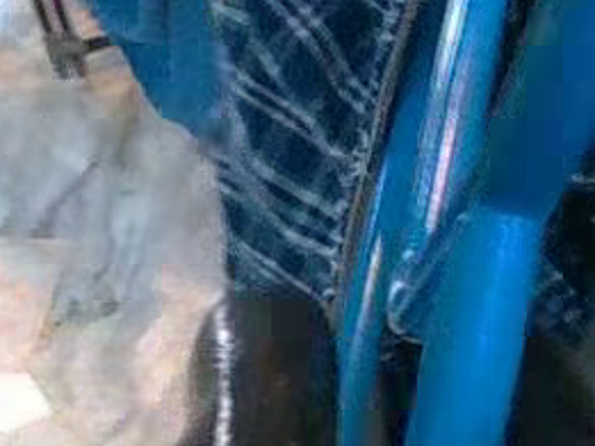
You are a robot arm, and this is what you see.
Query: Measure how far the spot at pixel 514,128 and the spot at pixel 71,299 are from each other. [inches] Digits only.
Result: 44.0
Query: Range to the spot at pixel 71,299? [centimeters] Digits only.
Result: 114.4
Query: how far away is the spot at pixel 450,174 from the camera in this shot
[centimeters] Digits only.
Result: 8.3
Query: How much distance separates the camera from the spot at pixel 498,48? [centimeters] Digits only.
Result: 9.1
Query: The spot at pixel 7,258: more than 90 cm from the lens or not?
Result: yes
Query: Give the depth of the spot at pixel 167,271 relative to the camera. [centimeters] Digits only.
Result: 115.9
